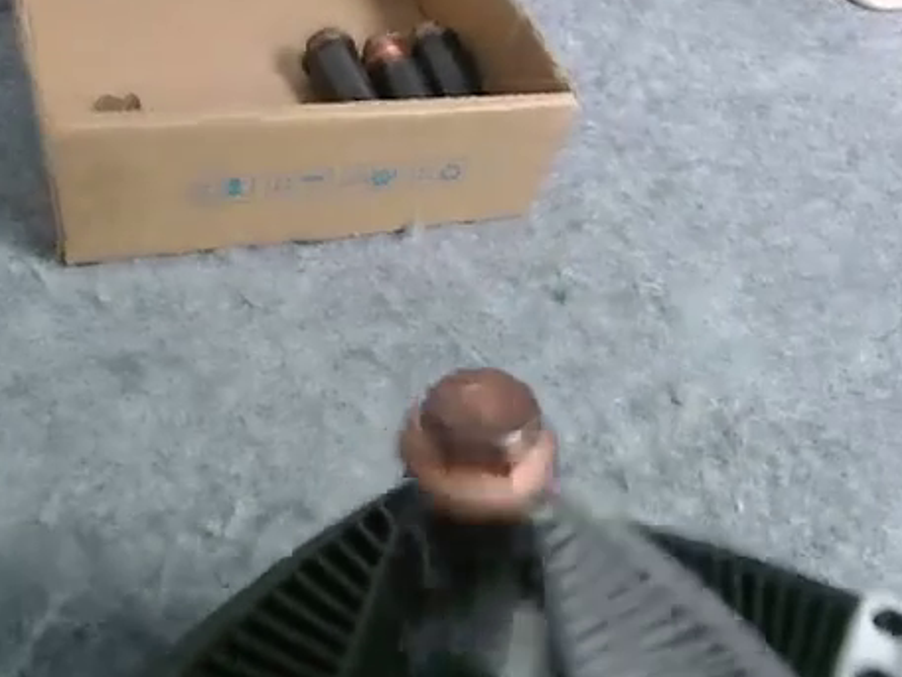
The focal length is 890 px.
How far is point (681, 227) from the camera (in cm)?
32.9
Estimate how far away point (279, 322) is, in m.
0.265
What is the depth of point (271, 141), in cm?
24.7
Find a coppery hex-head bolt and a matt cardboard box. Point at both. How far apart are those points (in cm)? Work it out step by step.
Coppery hex-head bolt: at (474, 445), depth ≈ 11.9 cm
Matt cardboard box: at (176, 0), depth ≈ 33.7 cm
Offset in the image plane ≈ 18.7 cm
Depth offset = 33.7 − 11.9 = 21.8 cm
Straight-line distance = √(offset in the image plane² + depth offset²) = √(18.7² + 21.8²) = 28.7 cm
